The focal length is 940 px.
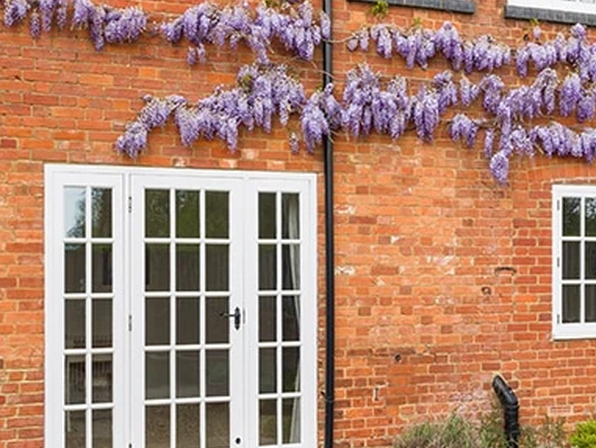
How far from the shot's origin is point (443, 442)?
7208 mm

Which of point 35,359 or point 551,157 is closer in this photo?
point 35,359

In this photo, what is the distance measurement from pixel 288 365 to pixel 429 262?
4.75 ft

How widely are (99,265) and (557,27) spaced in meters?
4.43

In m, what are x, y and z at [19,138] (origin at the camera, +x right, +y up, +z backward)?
(-1.92, 0.58, -6.83)

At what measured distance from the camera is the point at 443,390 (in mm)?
7698

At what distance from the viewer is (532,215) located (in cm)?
805

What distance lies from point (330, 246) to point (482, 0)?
8.37 ft

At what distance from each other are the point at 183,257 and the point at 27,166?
1.25 meters

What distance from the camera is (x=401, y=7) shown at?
25.7 feet

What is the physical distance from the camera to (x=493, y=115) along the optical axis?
7955 millimetres

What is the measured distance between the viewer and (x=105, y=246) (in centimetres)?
698

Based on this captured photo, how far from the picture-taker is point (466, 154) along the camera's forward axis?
7.91m

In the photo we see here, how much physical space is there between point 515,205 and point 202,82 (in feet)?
9.25

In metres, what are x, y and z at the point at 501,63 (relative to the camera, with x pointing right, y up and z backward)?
(1.72, 1.36, -7.99)

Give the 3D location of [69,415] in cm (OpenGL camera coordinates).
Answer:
(-162, -137, -683)

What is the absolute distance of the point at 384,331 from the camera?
7.55 m

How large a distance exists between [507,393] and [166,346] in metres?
2.81

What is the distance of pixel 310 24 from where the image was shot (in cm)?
745
